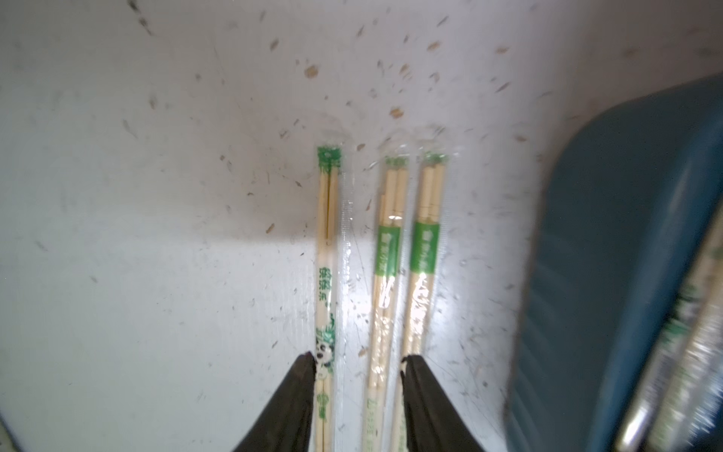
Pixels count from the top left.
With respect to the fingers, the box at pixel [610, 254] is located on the right.
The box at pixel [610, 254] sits 9 cm from the camera.
